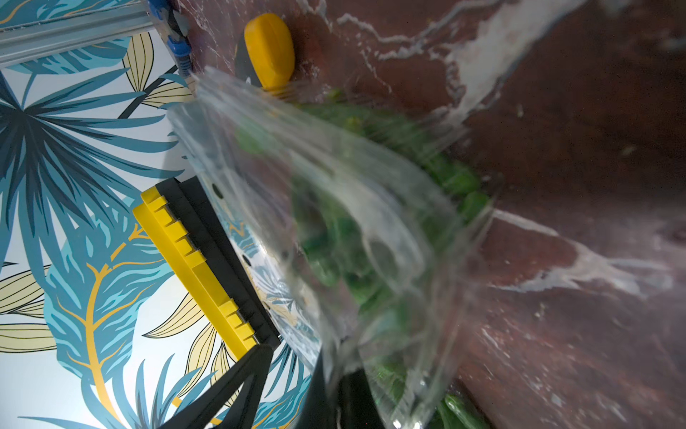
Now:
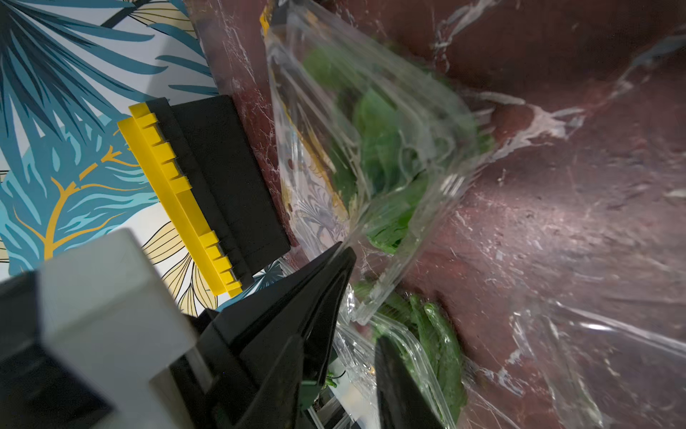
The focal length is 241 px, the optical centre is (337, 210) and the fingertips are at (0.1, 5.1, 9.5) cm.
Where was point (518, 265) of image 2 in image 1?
[589, 424]
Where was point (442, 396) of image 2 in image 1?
out of view
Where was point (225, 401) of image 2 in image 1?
out of view
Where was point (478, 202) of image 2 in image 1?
[511, 329]
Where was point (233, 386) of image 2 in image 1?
out of view
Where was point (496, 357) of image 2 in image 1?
out of view
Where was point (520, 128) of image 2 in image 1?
[557, 264]
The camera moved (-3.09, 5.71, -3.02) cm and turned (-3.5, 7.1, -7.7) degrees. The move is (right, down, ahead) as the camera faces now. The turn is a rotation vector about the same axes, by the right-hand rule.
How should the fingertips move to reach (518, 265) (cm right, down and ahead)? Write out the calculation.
Same point in image 1: (589, 424)
Lens distortion: small
Corrected for the turn = (589, 424) rotated by (3.5, -7.1, 7.7) degrees = (499, 405)
Disparity in y = 405 − 265 = 140 px
Pixels from centre = 405 − 210 = 195 px
Depth = (focal length × move down − pixels from centre × move ahead) / disparity = (241 × 5.71 − 195 × (-3.02)) / 140 = (1376.11 − (-588.9)) / 140 = 1965.01 / 140 = 14.0 cm
Right of the camera ≈ 10.5 cm
Down from the camera ≈ 3.0 cm
Offset = (right, down, depth) − fingertips = (10.5, 3.0, 14.0) − (0.1, 5.1, 9.5) = (10.4, -2.1, 4.5) cm
If I closed now, would that point be between the fingertips? no
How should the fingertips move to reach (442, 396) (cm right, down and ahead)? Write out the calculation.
Same point in image 1: out of view, so can't triangulate
Estimated depth ≈ 22.8 cm
Right of the camera ≈ 10.0 cm
Down from the camera ≈ 16.4 cm
Offset = (right, down, depth) − fingertips = (10.0, 16.4, 22.8) − (0.1, 5.1, 9.5) = (9.9, 11.3, 13.3) cm
If I closed now, would that point be between the fingertips? no
